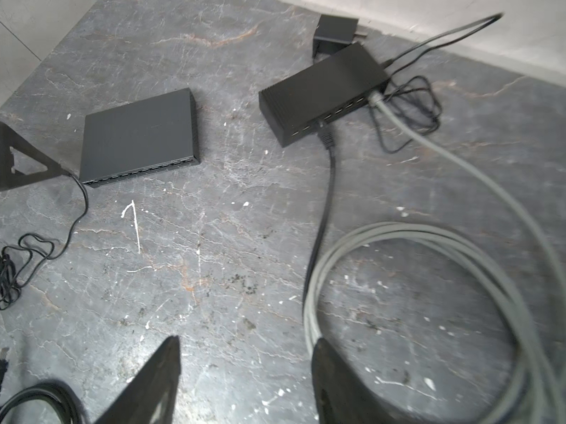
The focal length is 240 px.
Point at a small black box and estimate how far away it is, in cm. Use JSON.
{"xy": [139, 136], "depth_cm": 31.7}
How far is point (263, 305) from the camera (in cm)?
25.3
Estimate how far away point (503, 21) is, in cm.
28.2
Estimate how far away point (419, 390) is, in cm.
21.0
